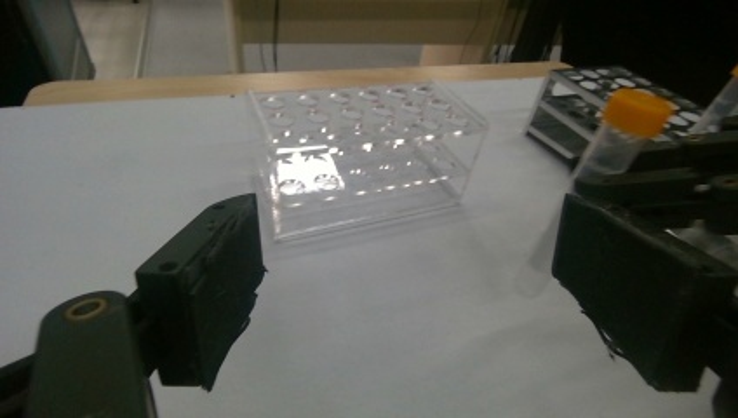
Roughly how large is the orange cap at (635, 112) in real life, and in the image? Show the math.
Real size ≈ 2.1 cm
Edge pixels: (610, 99), (664, 127)
Size in pixels = √((664 - 610)² + (127 - 99)²) = 61 px
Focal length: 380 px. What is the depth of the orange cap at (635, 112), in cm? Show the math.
Depth = focal length × real size / size in pixels = 380 × 2.1 / 61 = 13.1 cm
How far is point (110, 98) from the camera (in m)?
0.407
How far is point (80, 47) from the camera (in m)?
1.543
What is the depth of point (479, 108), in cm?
45.2
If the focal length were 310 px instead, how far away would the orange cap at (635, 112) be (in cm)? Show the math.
Depth = focal length × real size / size in pixels = 310 × 2.1 / 61 = 10.7 cm
